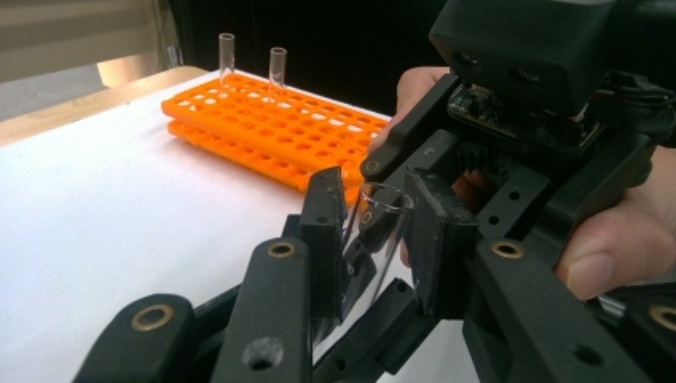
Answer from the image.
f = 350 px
Question: point [160, 166] further from lens than point [512, 184]
Return a boolean.
Answer: True

Question: In this photo, does point [147, 27] lie less than 4000 millimeters from the point the shot was taken from? Return a boolean.
Answer: True

Question: Point [171, 205] or point [420, 149], farther from camera?
Answer: Point [171, 205].

Question: Depth to point [31, 61], please. Give it in millimeters.
Answer: 1283 millimeters.

Question: So how far away from us is point [295, 366] in this picture in millimeters?
Answer: 46 millimeters.

Question: Estimate, in the real 3D scene, the distance from point [171, 205] to point [160, 166]. Give it in millimeters.
Answer: 67 millimeters.

